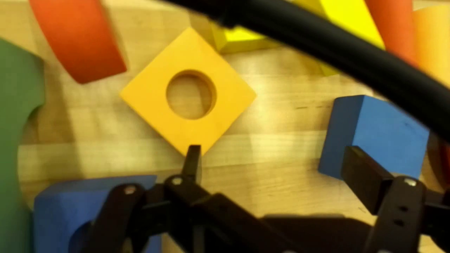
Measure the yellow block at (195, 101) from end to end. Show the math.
True size ≈ 7.6 cm
Edges: (153, 59), (225, 130)
Size in pixels = √((225 - 153)² + (130 - 59)²) = 101 px
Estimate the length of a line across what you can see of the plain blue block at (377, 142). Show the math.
True size ≈ 8.7 cm
Edges: (327, 131), (424, 154)
Size in pixels = √((424 - 327)² + (154 - 131)²) = 100 px
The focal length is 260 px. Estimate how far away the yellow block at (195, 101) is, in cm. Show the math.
Depth = focal length · true size / size in pixels = 260 · 7.6 / 101 = 19.6 cm
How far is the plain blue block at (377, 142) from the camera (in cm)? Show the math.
Depth = focal length · true size / size in pixels = 260 · 8.7 / 100 = 22.6 cm
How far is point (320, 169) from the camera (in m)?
0.24
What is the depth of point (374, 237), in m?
0.07
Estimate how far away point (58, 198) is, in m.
0.16
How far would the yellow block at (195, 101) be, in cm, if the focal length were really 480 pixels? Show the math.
Depth = focal length · true size / size in pixels = 480 · 7.6 / 101 = 36.1 cm
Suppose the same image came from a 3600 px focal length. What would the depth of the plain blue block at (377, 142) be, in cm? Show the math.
Depth = focal length · true size / size in pixels = 3600 · 8.7 / 100 = 313.2 cm
